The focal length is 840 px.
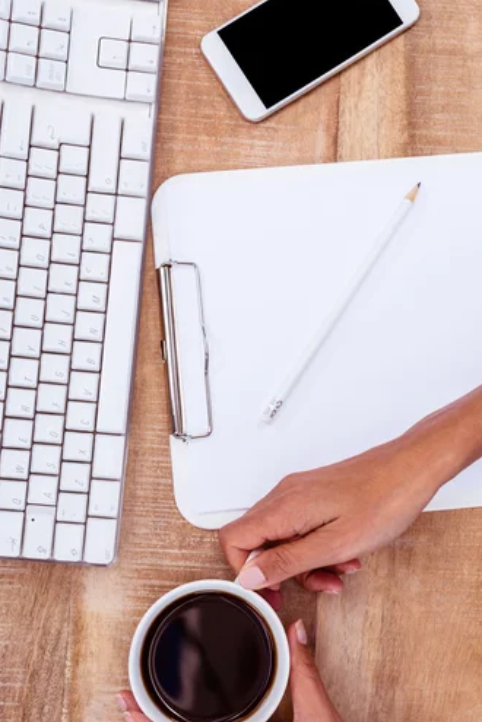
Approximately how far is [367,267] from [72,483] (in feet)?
0.97

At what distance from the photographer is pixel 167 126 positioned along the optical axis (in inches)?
27.9

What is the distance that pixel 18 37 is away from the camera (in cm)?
65

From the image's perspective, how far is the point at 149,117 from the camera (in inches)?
25.9

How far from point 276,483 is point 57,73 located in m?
0.37

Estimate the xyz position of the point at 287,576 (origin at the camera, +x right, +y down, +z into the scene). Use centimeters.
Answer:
(3, 16, 62)

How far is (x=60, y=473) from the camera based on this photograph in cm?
64

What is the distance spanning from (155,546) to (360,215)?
33cm

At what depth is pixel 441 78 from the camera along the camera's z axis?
0.73 metres

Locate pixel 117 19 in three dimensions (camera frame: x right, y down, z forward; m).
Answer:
(-0.10, -0.27, 0.66)

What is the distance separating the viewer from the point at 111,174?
65 cm

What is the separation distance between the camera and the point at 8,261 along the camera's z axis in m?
0.64

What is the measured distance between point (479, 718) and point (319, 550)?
216 mm

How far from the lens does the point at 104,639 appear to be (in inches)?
26.4

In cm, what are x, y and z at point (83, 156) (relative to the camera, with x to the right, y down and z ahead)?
(-12, -16, 65)

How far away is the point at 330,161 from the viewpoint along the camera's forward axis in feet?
2.36

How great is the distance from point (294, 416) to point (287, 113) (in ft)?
0.85

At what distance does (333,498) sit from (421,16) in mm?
422
